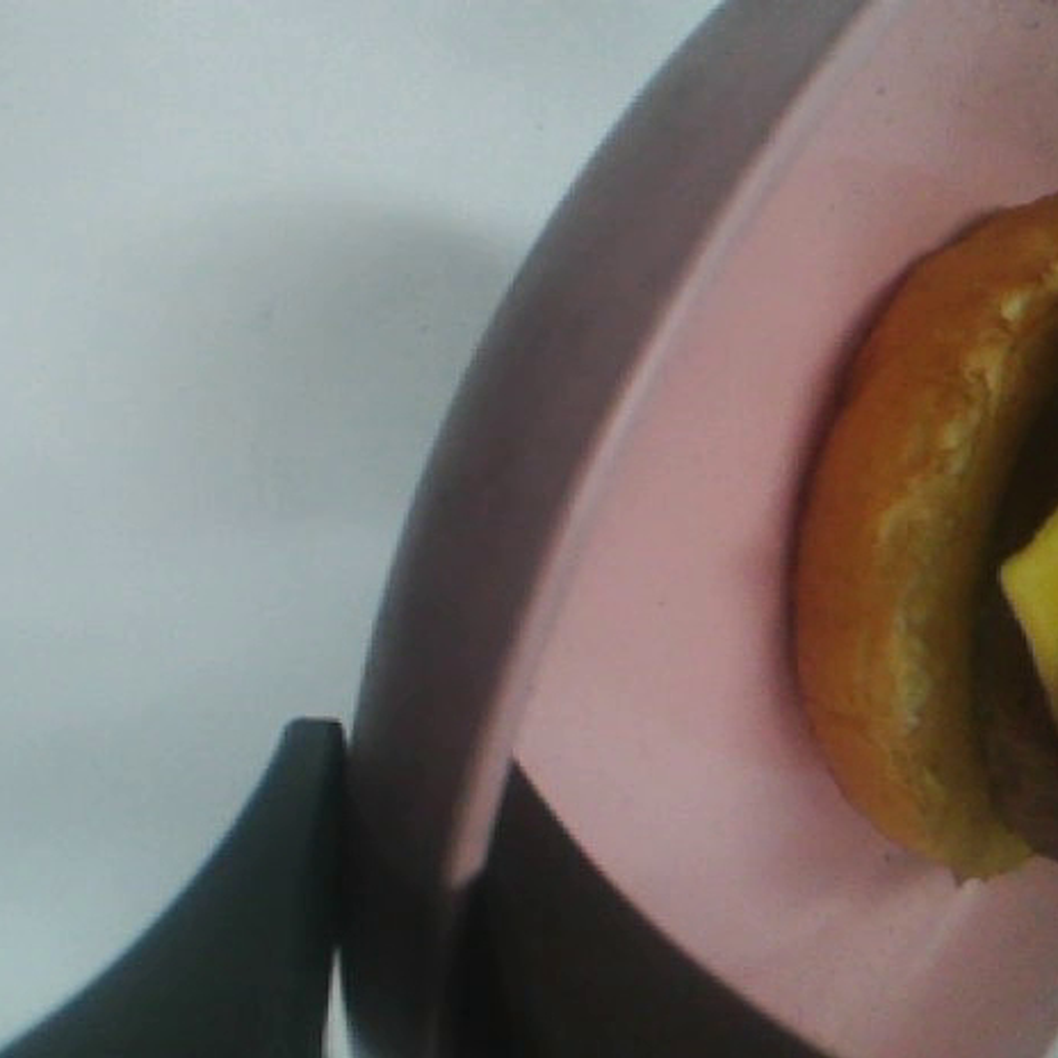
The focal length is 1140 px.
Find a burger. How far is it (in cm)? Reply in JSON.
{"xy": [926, 593], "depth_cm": 15.2}
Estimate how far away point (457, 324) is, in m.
0.32
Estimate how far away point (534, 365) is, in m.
0.09
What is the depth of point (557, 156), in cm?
32.4
